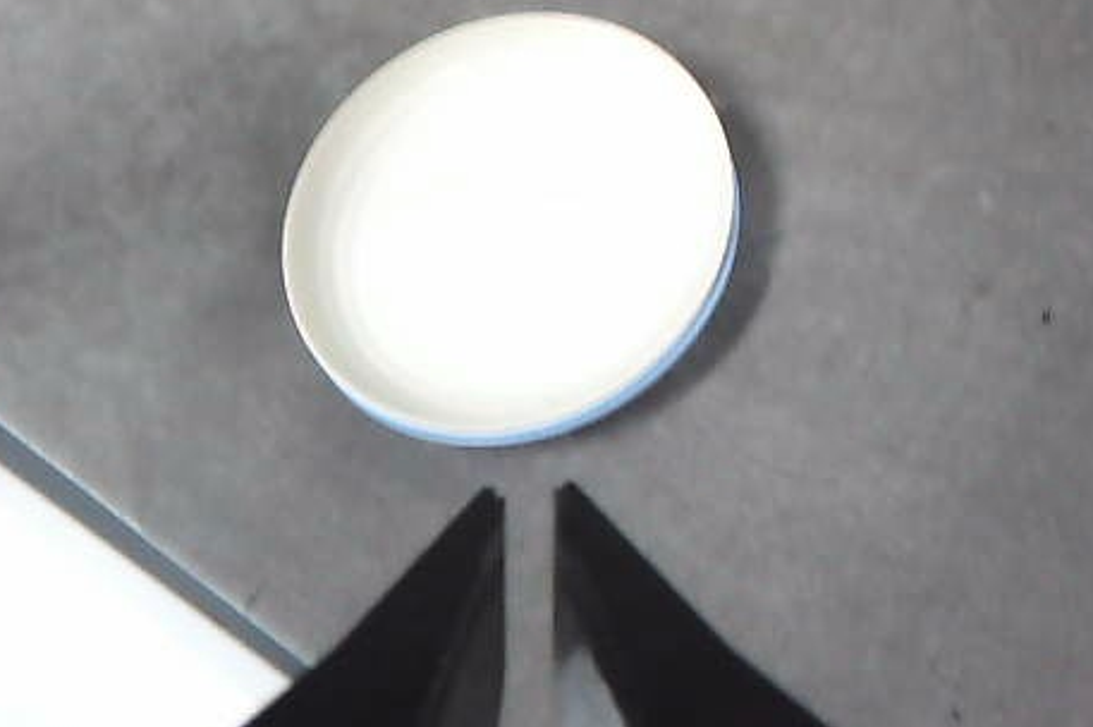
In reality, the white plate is 201mm wide.
